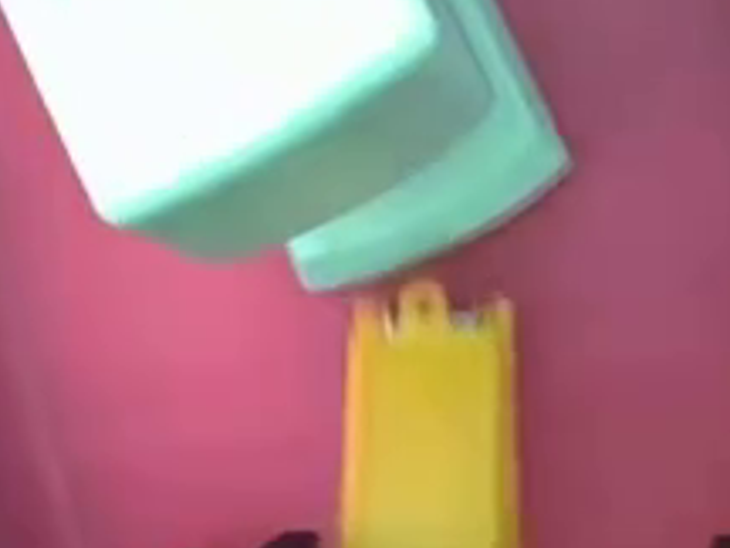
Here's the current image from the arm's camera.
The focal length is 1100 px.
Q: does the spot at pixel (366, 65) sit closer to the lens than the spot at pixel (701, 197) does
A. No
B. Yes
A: B
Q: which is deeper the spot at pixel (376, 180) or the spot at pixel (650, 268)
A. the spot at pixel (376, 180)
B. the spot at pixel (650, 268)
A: B
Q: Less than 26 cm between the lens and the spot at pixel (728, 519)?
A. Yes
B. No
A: A
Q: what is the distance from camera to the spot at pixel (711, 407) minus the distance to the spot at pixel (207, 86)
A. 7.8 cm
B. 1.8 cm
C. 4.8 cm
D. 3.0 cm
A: C
